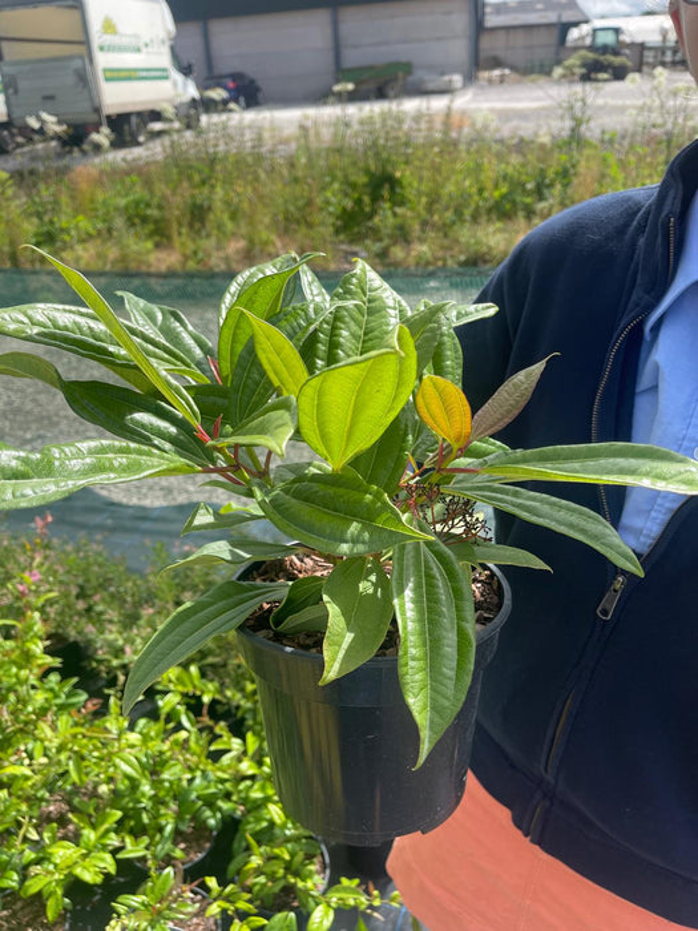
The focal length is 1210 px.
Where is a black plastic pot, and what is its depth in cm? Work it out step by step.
Location: (360, 742)
Edges: (262, 708), (464, 780)
Span in pixels = sqrt((464 - 262)^2 + (780 - 708)^2) = 214 px
Real span ≈ 14.2 cm
Depth = focal length * real span / span in pixels = 1210 * 14.2 / 214 = 80.3 cm
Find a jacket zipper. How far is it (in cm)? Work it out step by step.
Location: (617, 579)
Edges: (532, 834), (670, 217)
Span in pixels = sqrt((670 - 532)^2 + (834 - 217)^2) = 632 px
Real span ≈ 50.3 cm
Depth = focal length * real span / span in pixels = 1210 * 50.3 / 632 = 96.3 cm
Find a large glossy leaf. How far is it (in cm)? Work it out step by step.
Location: (434, 636)
Edges: (423, 761), (431, 540)
Span in pixels = sqrt((431 - 423)^2 + (761 - 540)^2) = 221 px
Real span ≈ 12.2 cm
Depth = focal length * real span / span in pixels = 1210 * 12.2 / 221 = 66.8 cm
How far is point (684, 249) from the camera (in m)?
0.96
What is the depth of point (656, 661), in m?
0.96
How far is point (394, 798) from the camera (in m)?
0.81
